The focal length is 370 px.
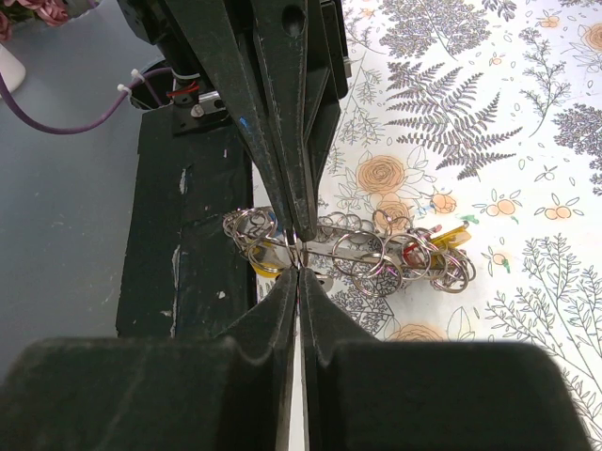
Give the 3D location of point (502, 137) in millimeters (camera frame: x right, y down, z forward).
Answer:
(165, -75, 299)

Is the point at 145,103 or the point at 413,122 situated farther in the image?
the point at 145,103

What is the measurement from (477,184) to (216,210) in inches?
8.74

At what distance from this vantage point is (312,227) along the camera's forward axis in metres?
0.146

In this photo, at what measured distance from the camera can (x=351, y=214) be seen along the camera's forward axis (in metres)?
0.301

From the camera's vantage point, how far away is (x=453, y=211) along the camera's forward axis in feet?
0.919

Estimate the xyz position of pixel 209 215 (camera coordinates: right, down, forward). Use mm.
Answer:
(-84, -13, 339)

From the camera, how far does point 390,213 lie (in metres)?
0.293

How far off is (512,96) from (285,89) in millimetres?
270

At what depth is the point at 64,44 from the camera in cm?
57.1

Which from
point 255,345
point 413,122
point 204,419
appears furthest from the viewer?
point 413,122

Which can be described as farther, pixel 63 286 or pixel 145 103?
pixel 145 103

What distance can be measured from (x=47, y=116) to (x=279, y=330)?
21.76 inches

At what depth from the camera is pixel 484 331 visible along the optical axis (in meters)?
0.237

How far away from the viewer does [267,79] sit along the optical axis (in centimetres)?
13.2

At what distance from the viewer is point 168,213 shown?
35.1 centimetres

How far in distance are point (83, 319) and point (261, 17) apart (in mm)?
303
